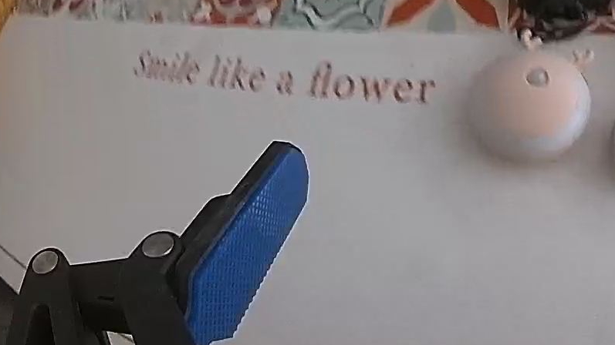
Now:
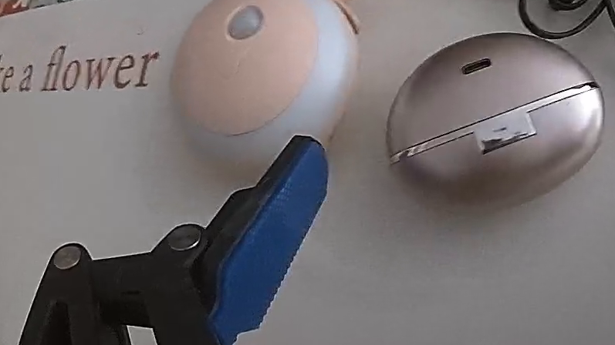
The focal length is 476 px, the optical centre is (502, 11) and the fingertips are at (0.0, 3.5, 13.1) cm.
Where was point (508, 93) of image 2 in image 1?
out of view
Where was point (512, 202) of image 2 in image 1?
out of view
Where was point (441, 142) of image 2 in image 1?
out of view
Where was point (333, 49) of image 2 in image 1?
[585, 97]
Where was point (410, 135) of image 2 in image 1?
out of view
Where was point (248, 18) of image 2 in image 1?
[538, 74]
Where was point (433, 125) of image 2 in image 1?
out of view
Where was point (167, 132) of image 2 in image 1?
[457, 135]
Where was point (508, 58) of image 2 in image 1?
out of view
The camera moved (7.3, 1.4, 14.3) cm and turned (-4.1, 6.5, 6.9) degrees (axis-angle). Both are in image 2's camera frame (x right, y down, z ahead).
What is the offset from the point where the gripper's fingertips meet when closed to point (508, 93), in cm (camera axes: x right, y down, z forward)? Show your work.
Same point in image 1: out of view, so can't triangulate
Depth ≈ 12.6 cm
Right of the camera = (x − centre x) × depth / focal length = (508 − 502) × 12.6 / 476 = 0.2 cm
Down from the camera = (y − centre y) × depth / focal length = (93 − 11) × 12.6 / 476 = 2.2 cm
Offset = (right, down, depth) − fingertips = (0.2, 2.2, 12.6) − (0.0, 3.5, 13.1) = (0.2, -1.3, -0.5) cm
Between the fingers? maybe
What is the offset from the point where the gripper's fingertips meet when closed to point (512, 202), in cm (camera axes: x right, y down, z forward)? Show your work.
Same point in image 1: out of view, so can't triangulate
Depth ≈ 12.2 cm
Right of the camera ≈ 0.3 cm
Down from the camera ≈ 5.2 cm
Offset = (right, down, depth) − fingertips = (0.3, 5.2, 12.2) − (0.0, 3.5, 13.1) = (0.3, 1.7, -0.9) cm
Between the fingers? maybe
